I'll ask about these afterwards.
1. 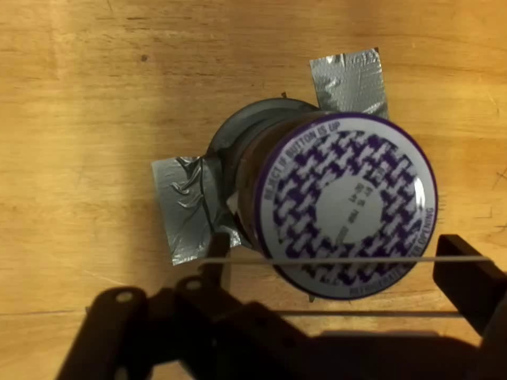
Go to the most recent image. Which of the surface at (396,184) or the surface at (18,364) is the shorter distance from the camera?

the surface at (396,184)

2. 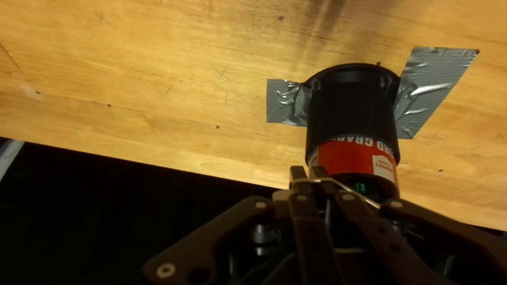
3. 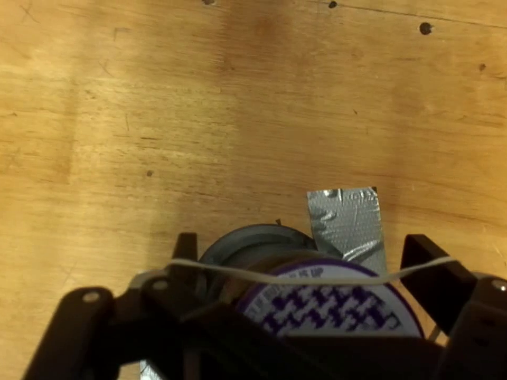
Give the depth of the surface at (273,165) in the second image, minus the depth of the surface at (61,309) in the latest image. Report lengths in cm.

33.9 centimeters

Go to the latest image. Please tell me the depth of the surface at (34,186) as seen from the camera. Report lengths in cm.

24.8 centimeters

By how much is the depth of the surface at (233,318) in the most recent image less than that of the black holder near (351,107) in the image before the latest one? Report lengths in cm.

15.4 centimeters

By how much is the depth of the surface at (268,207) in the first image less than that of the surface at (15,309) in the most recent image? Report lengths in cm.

10.0 centimeters

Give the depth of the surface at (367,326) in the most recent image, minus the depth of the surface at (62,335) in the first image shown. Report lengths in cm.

-11.7 centimeters

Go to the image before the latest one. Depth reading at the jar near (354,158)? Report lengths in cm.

21.9 centimeters

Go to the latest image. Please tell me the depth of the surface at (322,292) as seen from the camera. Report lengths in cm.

14.5 centimeters

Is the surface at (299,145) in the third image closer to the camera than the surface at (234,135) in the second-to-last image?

yes

